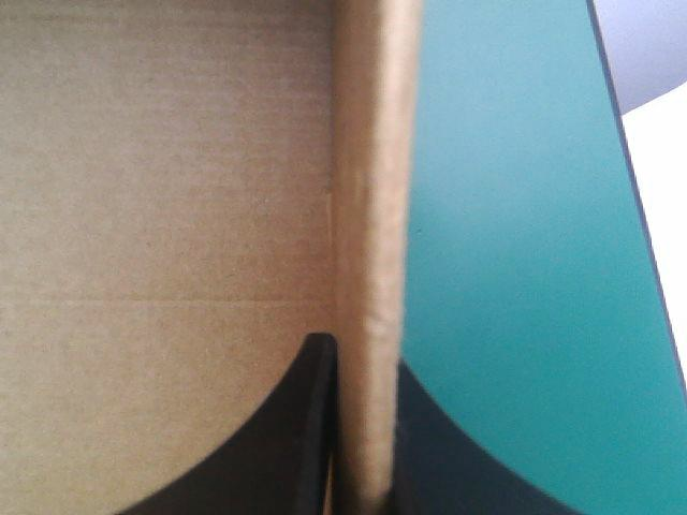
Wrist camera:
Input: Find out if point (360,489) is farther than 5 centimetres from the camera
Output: yes
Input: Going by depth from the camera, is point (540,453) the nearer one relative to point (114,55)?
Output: no
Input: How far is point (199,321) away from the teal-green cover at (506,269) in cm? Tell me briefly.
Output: The Euclidean distance from point (199,321) to the teal-green cover at (506,269) measures 10.1 centimetres.
